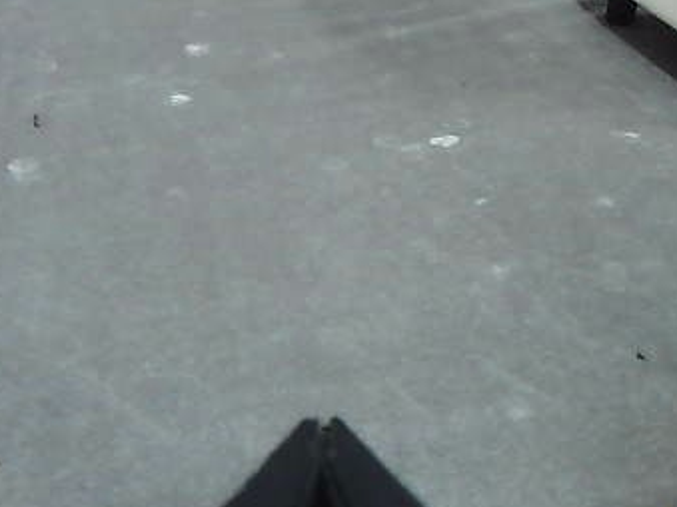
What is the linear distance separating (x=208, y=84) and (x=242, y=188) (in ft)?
0.391

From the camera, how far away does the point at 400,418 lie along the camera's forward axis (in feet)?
0.973

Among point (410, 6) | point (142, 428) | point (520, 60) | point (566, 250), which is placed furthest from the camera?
point (410, 6)

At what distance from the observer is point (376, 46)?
0.557 metres

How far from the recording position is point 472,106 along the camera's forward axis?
1.608ft

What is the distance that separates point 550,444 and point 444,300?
3.11 inches

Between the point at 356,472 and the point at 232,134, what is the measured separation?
36.7 centimetres

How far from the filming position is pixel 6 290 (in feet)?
1.153

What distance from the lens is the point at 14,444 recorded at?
0.286 m

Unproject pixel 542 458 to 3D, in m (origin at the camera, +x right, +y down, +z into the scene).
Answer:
(0.063, 0.064, 0.283)

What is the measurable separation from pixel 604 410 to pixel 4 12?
482 mm

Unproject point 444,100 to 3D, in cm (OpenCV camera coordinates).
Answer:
(5.7, -8.3, 49.5)

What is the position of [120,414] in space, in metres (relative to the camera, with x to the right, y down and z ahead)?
(-0.072, 0.053, 0.297)

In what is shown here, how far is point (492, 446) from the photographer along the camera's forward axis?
28.7 centimetres

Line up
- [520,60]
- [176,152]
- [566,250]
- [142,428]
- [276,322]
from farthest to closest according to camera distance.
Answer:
1. [520,60]
2. [176,152]
3. [566,250]
4. [276,322]
5. [142,428]

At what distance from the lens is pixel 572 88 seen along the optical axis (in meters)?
0.507

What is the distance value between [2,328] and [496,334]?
181 mm

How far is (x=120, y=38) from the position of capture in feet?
1.868

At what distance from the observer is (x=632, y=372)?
31.5cm

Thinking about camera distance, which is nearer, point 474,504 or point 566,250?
point 474,504

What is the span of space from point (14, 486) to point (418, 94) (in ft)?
1.027

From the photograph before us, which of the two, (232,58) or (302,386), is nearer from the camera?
(302,386)

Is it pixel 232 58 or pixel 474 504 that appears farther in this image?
pixel 232 58
